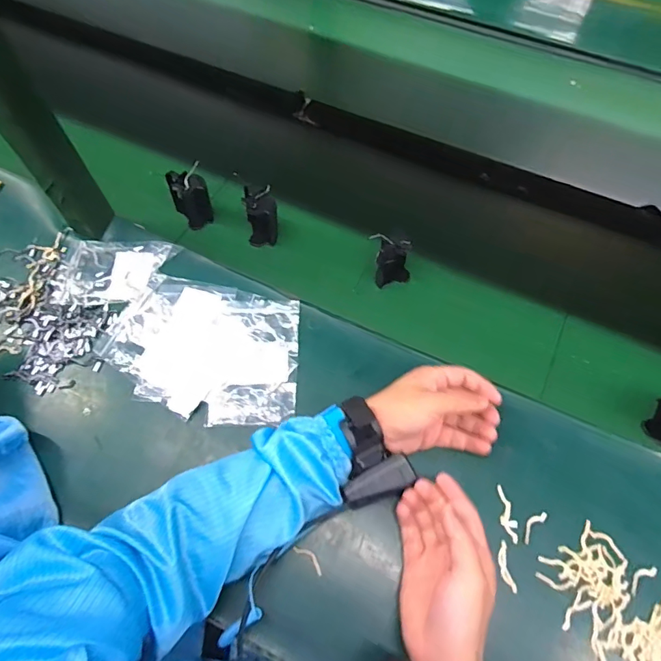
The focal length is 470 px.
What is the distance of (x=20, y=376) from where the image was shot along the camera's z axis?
0.545m

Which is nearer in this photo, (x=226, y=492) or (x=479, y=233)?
(x=226, y=492)

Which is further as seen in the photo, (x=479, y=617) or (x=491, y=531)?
(x=491, y=531)

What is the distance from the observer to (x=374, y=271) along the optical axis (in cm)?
59.9

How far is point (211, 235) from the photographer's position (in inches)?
25.42

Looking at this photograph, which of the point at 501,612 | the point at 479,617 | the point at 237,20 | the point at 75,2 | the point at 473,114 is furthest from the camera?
the point at 473,114

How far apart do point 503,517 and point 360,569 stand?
153 millimetres

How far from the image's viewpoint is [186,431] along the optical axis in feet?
1.679

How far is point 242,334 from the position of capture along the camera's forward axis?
0.559m

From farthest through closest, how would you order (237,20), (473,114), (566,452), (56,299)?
1. (473,114)
2. (237,20)
3. (56,299)
4. (566,452)

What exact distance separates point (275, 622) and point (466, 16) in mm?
1199

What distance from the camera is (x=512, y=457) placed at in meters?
0.500

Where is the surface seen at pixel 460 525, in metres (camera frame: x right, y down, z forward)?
(0.113, 0.169, 0.409)

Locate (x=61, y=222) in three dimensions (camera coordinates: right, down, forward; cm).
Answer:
(-35.9, -14.5, 62.8)

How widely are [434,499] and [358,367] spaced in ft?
0.603

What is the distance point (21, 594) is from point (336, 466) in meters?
0.257

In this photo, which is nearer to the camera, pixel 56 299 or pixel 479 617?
pixel 479 617

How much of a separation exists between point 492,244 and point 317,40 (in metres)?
0.624

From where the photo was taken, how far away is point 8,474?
473mm

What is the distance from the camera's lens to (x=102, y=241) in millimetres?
622

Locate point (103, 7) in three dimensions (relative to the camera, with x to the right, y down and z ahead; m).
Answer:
(-0.389, -0.553, 0.806)

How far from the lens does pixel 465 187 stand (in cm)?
82.2

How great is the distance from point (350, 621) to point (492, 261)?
24.47 inches
